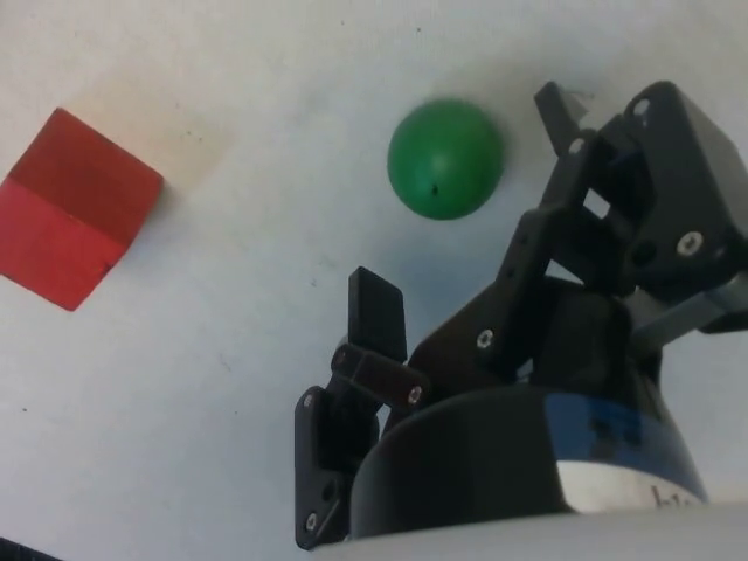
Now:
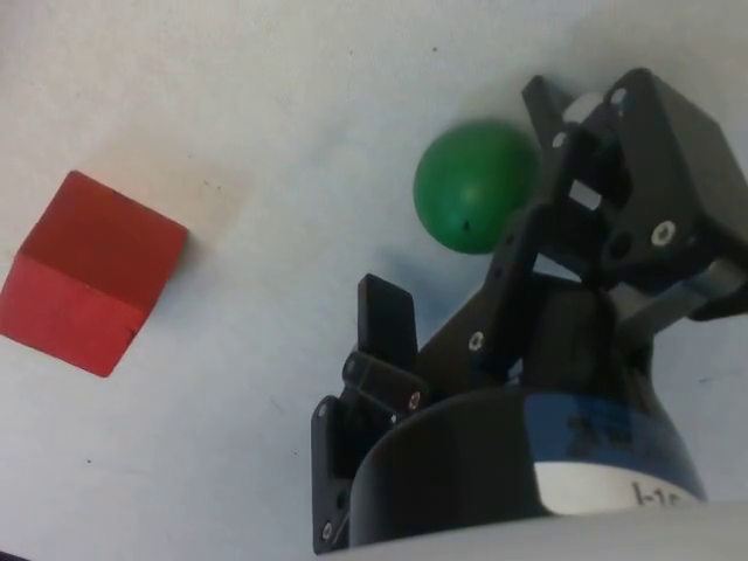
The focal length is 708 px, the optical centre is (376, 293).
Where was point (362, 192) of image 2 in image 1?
[337, 157]
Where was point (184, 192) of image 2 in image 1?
[166, 140]
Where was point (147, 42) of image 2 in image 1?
out of view
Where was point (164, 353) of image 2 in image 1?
[122, 301]
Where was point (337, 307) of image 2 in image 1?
[298, 268]
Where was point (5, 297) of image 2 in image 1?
out of view
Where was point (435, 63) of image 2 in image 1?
[417, 43]
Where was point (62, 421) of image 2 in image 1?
[7, 364]
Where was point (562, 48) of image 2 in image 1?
[530, 42]
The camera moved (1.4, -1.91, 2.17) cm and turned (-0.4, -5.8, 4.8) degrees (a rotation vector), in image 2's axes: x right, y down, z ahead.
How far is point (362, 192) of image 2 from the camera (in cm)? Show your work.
In image 1: (337, 157)
Lens distortion: small
Corrected for the turn = (337, 157) rotated by (0.4, 5.8, -4.8) degrees = (397, 153)
Disparity in y = 153 - 192 = -39 px
Pixels from centre = 153 - 293 = -140 px
Depth = (focal length * move down - pixels from centre * move ahead) / disparity = (708 * (-1.91) - (-140) * 2.17) / (-39) = (-1352.28 - (-303.8)) / (-39) = -1048.48 / (-39) = 26.9 cm
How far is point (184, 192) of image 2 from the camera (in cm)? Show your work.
In image 1: (166, 140)
Lens distortion: small
Corrected for the turn = (166, 140) rotated by (0.4, 5.8, -4.8) degrees = (230, 153)
Disparity in x = 230 - 184 = 46 px
Pixels from centre = 230 - 376 = -146 px
Depth = (focal length * move right - pixels from centre * move ahead) / disparity = (708 * 1.4 - (-146) * 2.17) / 46 = (991.2 - (-316.82)) / 46 = 1308.02 / 46 = 28.4 cm
